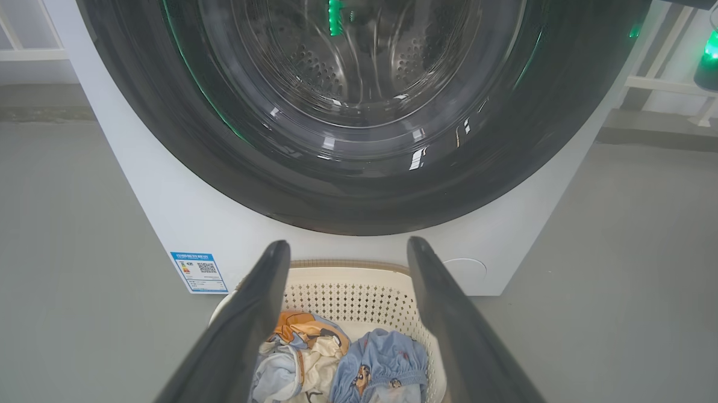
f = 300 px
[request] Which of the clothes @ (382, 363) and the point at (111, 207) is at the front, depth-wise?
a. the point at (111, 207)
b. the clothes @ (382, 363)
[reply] b. the clothes @ (382, 363)
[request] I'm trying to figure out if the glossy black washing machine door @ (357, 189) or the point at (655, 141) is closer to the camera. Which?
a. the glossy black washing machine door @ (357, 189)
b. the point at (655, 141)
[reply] a. the glossy black washing machine door @ (357, 189)
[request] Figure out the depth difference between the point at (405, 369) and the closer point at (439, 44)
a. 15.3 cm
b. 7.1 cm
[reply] b. 7.1 cm
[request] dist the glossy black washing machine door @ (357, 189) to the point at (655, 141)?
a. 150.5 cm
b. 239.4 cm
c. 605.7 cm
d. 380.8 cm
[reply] a. 150.5 cm
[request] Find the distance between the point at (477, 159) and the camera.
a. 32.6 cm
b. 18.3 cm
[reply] a. 32.6 cm
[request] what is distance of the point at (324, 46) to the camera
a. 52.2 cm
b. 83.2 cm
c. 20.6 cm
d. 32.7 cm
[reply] d. 32.7 cm
